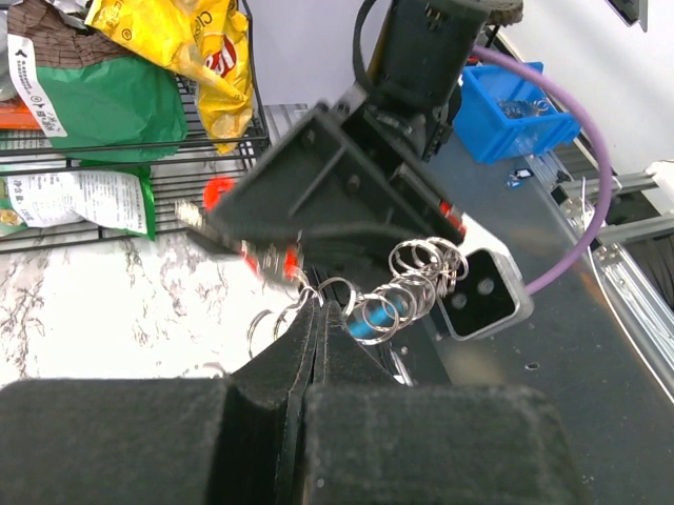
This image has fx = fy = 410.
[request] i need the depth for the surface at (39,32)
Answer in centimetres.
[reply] 33.8 cm from the camera.
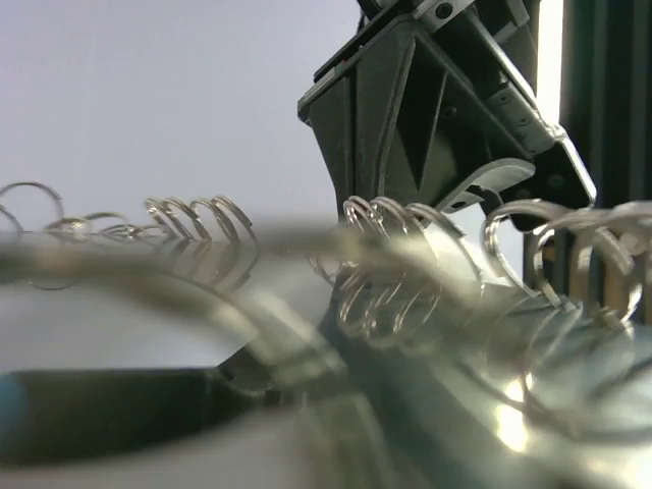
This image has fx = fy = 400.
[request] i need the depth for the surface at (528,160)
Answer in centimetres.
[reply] 18.6 cm from the camera.
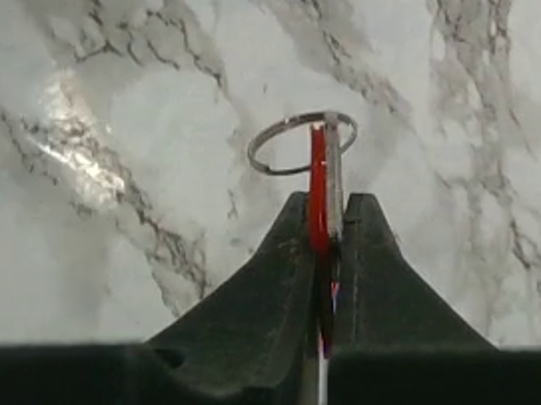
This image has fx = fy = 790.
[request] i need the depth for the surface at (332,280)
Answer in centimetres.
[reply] 10.5 cm from the camera.
